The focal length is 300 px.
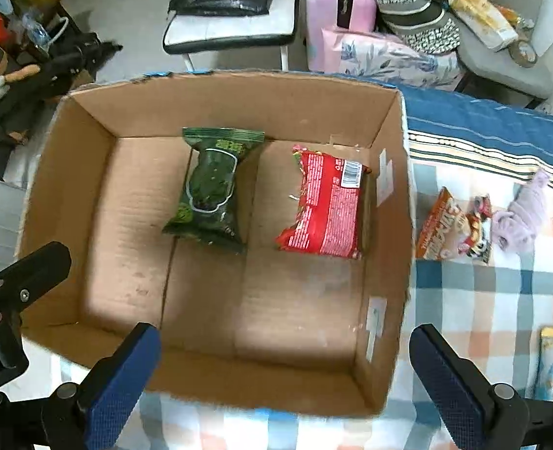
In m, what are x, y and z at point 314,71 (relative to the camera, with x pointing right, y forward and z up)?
(0.141, 1.044, 0.591)

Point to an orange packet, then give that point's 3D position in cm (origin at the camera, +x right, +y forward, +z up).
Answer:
[438, 225], at (15.8, 26.6, 0.0)

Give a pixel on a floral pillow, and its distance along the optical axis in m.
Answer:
(384, 53), 0.805 m

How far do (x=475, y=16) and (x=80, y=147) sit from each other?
109.9cm

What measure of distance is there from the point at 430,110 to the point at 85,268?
467mm

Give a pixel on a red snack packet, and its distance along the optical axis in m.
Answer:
[328,205], 0.270 m

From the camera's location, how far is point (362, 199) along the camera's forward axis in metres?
0.292

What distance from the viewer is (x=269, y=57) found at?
123.2 cm

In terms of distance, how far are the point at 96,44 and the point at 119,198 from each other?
150.8cm

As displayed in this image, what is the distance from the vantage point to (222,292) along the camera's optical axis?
291 mm

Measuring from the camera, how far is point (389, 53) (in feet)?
2.629

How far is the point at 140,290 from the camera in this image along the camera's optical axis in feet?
0.974

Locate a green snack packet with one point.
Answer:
(210, 188)

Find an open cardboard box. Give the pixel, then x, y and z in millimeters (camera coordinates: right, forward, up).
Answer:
(389, 220), at (91, 232, 4)

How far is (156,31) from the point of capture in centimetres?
139.3

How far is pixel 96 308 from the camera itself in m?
0.294

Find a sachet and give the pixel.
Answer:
(547, 362)

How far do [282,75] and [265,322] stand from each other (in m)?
0.223

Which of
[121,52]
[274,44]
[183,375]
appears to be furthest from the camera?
[121,52]

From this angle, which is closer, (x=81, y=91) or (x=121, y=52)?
(x=81, y=91)

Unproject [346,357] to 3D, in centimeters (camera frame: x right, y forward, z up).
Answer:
(6.7, 26.5, -12.7)

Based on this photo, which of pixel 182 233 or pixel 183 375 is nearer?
pixel 183 375

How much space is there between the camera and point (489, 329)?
10.08 inches
